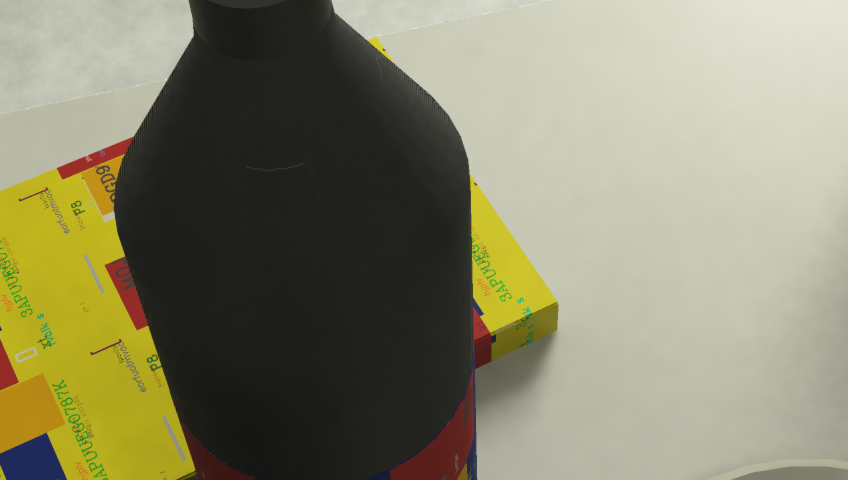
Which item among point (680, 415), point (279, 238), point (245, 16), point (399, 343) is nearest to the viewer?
point (245, 16)

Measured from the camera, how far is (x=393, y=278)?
14.77 inches

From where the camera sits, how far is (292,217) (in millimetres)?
360

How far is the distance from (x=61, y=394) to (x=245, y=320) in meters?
0.262

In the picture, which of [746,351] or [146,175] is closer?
[146,175]

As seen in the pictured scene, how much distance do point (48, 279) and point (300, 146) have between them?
0.317 metres

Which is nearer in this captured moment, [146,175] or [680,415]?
[146,175]

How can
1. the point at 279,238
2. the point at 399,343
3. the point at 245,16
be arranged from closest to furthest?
the point at 245,16 < the point at 279,238 < the point at 399,343

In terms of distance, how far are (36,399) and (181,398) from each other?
20.0 cm

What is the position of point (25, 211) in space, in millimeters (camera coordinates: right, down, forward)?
(-163, -12, 663)

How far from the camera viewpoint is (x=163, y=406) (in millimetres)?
608

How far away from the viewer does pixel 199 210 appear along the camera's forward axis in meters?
0.364

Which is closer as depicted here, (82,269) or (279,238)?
(279,238)

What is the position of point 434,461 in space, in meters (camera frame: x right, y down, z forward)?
(0.003, 0.062, 0.455)

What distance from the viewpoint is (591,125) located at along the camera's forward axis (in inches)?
27.71

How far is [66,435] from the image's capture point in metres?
0.602

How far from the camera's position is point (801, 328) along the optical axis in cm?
64.1

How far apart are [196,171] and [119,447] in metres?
0.262

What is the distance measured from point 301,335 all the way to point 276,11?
0.270 ft

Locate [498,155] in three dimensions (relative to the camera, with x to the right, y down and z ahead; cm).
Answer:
(3.2, -3.6, 69.6)

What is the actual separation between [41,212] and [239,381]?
293mm

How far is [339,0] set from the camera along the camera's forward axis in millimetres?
1717

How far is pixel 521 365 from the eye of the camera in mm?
636
